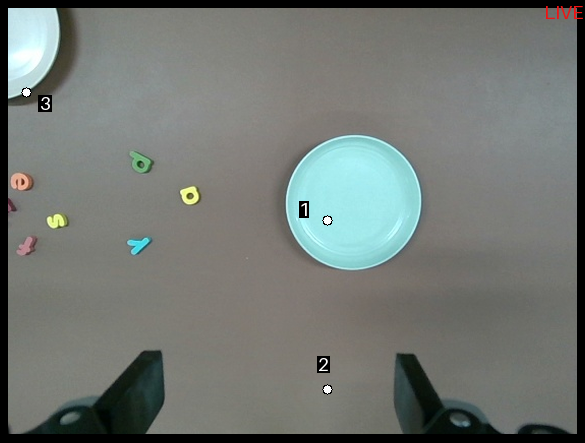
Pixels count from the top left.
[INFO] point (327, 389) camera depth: 64.5cm
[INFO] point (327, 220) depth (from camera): 59.4cm
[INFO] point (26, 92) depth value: 57.4cm
